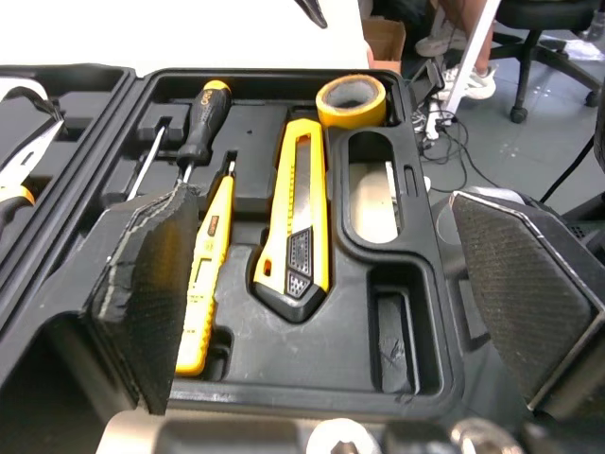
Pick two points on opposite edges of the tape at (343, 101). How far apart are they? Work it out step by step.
Physical size ≈ 4.5 cm
Endpoints: (316, 101), (386, 101)
Apparent size = 386 - 316 = 70 px
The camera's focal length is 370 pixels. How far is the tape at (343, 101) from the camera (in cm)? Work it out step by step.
Distance from the camera = focal length × physical size / apparent size = 370 × 4.5 / 70 = 23.8 cm
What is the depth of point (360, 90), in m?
0.249
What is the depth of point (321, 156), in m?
0.225
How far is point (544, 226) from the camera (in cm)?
7.0
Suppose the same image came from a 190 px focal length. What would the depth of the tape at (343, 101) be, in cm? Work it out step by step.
Distance from the camera = focal length × physical size / apparent size = 190 × 4.5 / 70 = 12.2 cm
